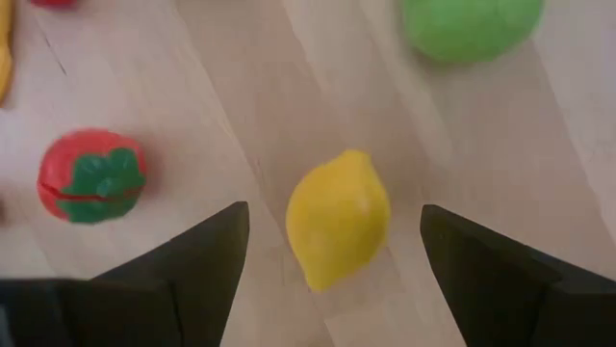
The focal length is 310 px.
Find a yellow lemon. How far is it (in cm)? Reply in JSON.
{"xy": [339, 211], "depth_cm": 11.5}
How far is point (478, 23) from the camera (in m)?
0.108
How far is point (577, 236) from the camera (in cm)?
13.9
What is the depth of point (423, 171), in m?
0.146
